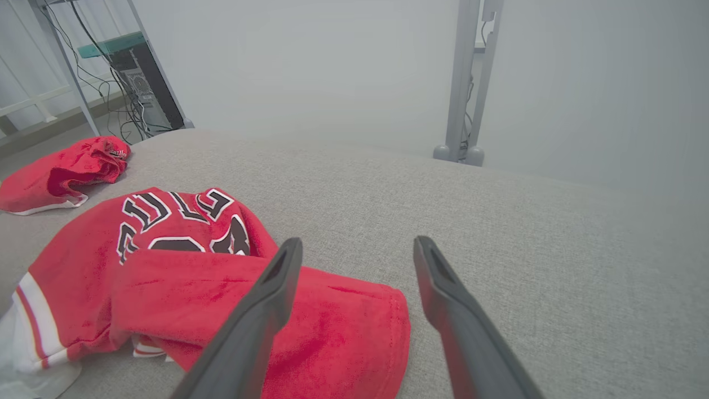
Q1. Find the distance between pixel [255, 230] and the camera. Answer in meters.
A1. Its depth is about 0.224m.

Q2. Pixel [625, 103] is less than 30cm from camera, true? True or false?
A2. false

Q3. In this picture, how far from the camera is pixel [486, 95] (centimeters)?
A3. Depth: 59.0cm.

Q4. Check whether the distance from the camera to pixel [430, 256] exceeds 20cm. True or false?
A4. false

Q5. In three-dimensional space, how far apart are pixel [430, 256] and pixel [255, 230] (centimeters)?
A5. I get 16.9cm.

